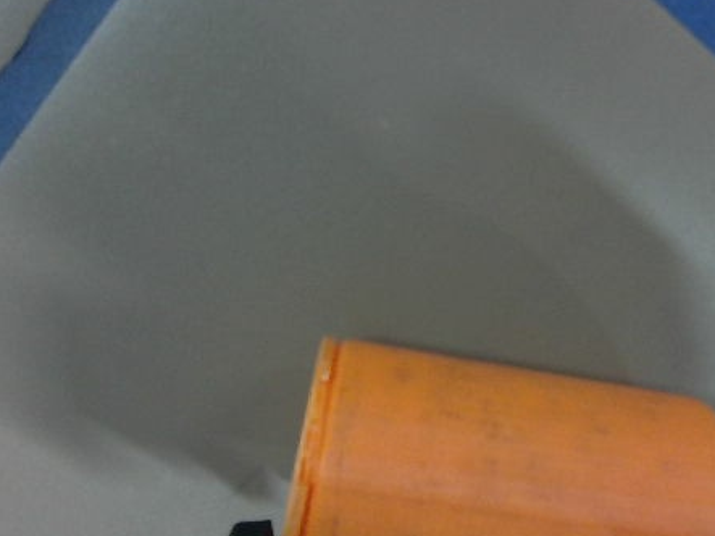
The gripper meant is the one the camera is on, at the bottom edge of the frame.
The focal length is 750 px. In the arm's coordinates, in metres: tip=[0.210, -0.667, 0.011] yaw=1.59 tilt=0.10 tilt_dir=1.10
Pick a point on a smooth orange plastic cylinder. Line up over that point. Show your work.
Smooth orange plastic cylinder: at (455, 480)
Spot straight below the gripper: (498, 534)
Error right in the image ≈ -0.012 m
Error up in the image ≈ 0.023 m
Image right, in the arm's axes = (cos(yaw), sin(yaw)) = (cos(1.59), sin(1.59)) = (-0.019, 1.000)
Image up, in the arm's axes = (-sin(yaw), cos(yaw)) = (-1.000, -0.019)
Move = error right × image right + error up × image up = -0.012 × (-0.019, 1.000) + 0.023 × (-1.000, -0.019) = (-0.023, -0.012) m
Target = tip + move = (0.210, -0.667) + (-0.023, -0.012) = (0.187, -0.679) m
Length of the move = √((-0.023)² + (-0.012)²) = 0.026 m
Already lined up (within 0.02 m)? 0.026 ≥ 0.02, so no
